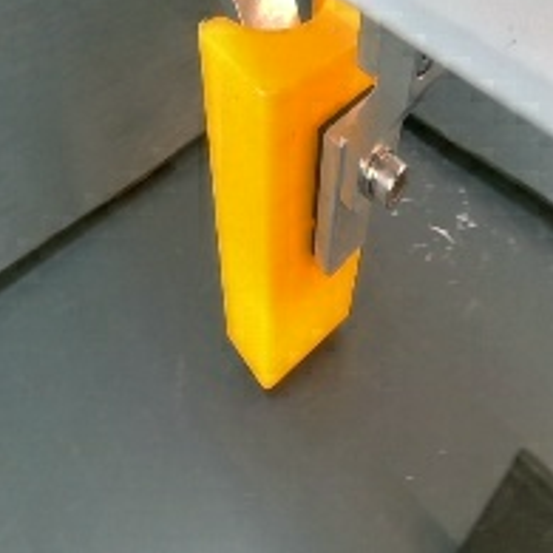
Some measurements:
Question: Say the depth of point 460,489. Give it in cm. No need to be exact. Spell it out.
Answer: sixteen centimetres

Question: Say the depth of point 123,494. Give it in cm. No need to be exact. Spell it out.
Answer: seventeen centimetres

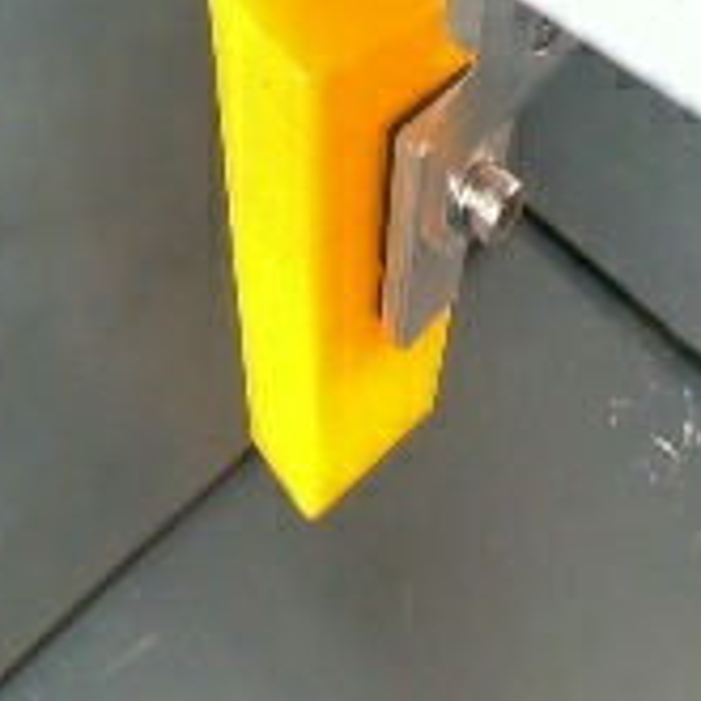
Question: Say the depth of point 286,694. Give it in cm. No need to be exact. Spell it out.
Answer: twenty-seven centimetres

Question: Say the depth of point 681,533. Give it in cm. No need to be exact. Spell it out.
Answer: thirty centimetres

